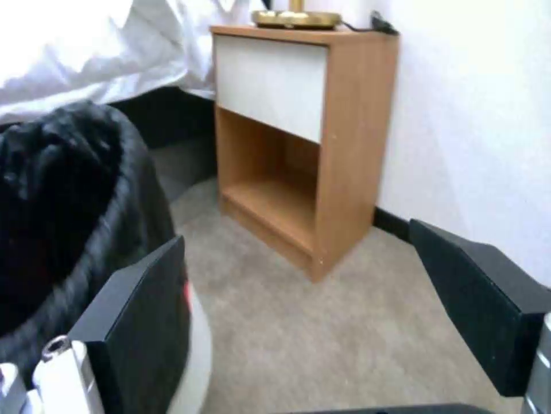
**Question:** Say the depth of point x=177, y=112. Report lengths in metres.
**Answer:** 0.821 metres

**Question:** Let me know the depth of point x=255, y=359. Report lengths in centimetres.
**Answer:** 55.1 centimetres

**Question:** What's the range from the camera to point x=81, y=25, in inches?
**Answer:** 22.2 inches

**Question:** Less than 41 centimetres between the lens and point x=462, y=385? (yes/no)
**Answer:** no

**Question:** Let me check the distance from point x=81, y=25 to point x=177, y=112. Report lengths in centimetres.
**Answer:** 28.6 centimetres

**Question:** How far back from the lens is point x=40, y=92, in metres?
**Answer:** 0.547 metres

